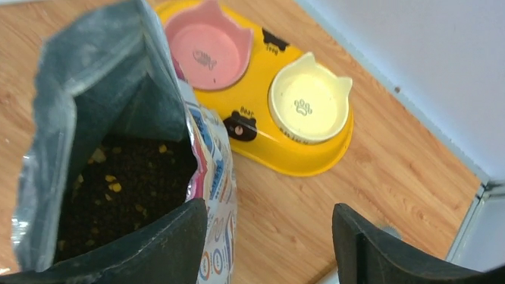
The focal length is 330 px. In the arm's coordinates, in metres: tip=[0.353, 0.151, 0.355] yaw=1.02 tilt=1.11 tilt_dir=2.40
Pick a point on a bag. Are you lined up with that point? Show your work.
Bag: pixel (111, 89)
Going straight down, the gripper lands at: (195, 224)
Error right in the image: about -0.080 m
Error up in the image: about 0.077 m
Image right, in the arm's axes = (cos(yaw), sin(yaw)) = (cos(1.02), sin(1.02)) = (0.523, 0.852)
Image up, in the arm's axes = (-sin(yaw), cos(yaw)) = (-0.852, 0.523)
Move = error right * image right + error up * image up = -0.080 * (0.523, 0.852) + 0.077 * (-0.852, 0.523) = (-0.107, -0.028) m
Target = tip + move = (0.353, 0.151) + (-0.107, -0.028) = (0.246, 0.123) m
Distance to move = sqrt((-0.107)^2 + (-0.028)^2) = 0.111 m
Lined up (within 0.02 m)? 0.111 >= 0.02, so no
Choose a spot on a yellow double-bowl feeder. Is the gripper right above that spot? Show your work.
Yellow double-bowl feeder: pixel (276, 96)
Going straight down, the gripper lands at: (195, 224)
Error right in the image: about 0.107 m
Error up in the image: about 0.189 m
Image right, in the arm's axes = (cos(yaw), sin(yaw)) = (cos(1.02), sin(1.02)) = (0.523, 0.852)
Image up, in the arm's axes = (-sin(yaw), cos(yaw)) = (-0.852, 0.523)
Move = error right * image right + error up * image up = 0.107 * (0.523, 0.852) + 0.189 * (-0.852, 0.523) = (-0.105, 0.190) m
Target = tip + move = (0.353, 0.151) + (-0.105, 0.190) = (0.248, 0.341) m
Distance to move = sqrt((-0.105)^2 + 0.190^2) = 0.217 m
Lined up (within 0.02 m)? 0.217 >= 0.02, so no
